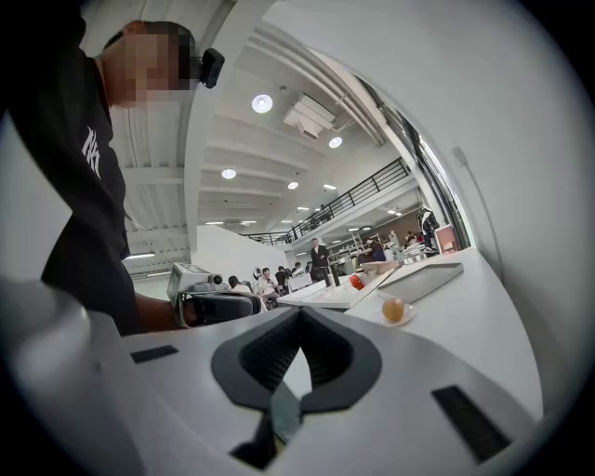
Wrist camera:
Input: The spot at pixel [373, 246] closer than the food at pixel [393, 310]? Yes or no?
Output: no
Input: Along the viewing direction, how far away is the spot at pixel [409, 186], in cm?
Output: 457.9 cm
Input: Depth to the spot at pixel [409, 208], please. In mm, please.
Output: 6446 mm
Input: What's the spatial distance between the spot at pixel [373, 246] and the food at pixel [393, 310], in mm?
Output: 4574 mm
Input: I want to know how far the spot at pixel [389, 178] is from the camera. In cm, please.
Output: 523.4 cm
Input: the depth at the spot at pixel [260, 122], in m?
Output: 3.834 m
